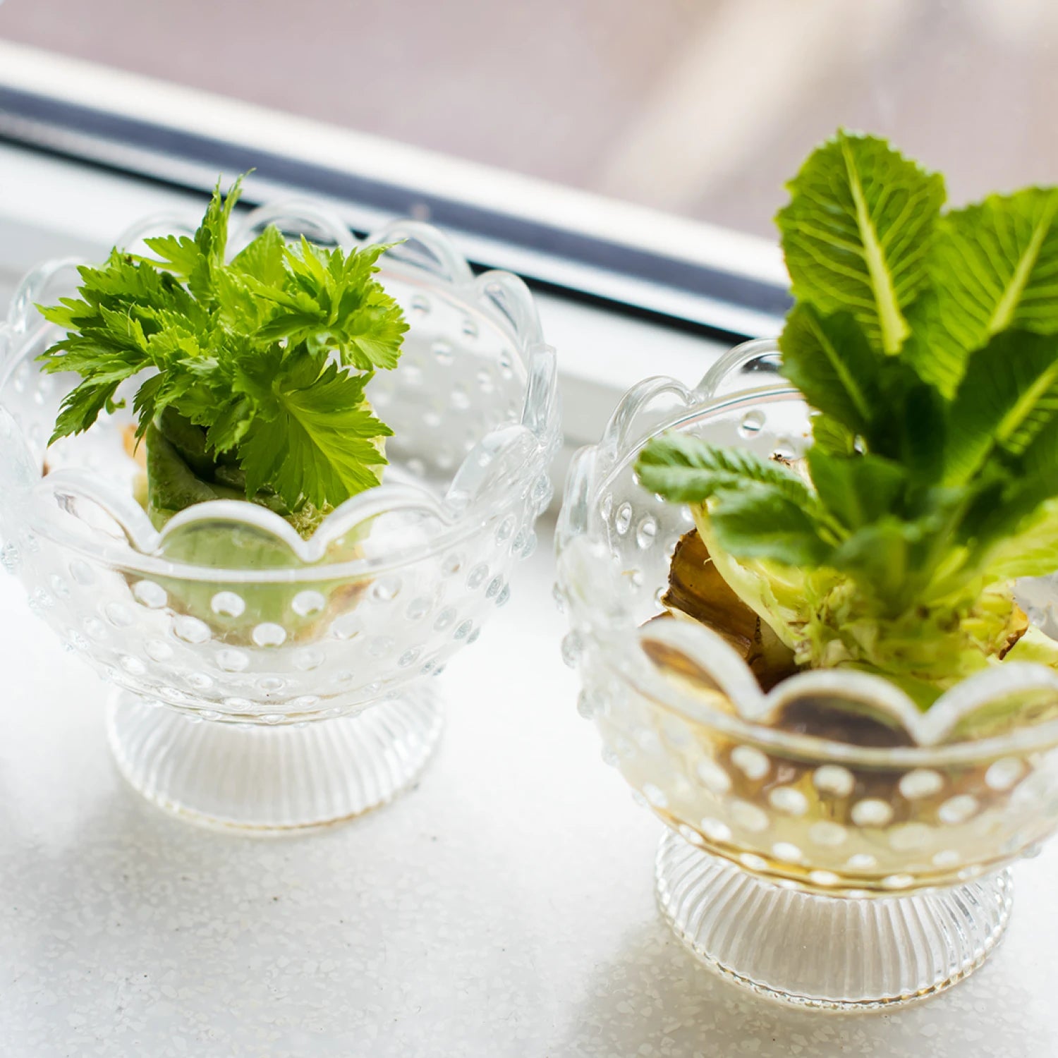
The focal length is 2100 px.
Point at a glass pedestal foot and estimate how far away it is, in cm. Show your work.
Position in the image: (827, 933)
Edge pixels: (662, 911), (989, 949)
Size in pixels = √((989 - 662)² + (949 - 911)²) = 329 px
Physical size ≈ 6.6 cm
Depth = focal length · physical size / size in pixels = 2100 · 6.6 / 329 = 42.1 cm
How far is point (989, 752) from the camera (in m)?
0.352
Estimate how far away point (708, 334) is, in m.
0.539
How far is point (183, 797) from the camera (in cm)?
45.4
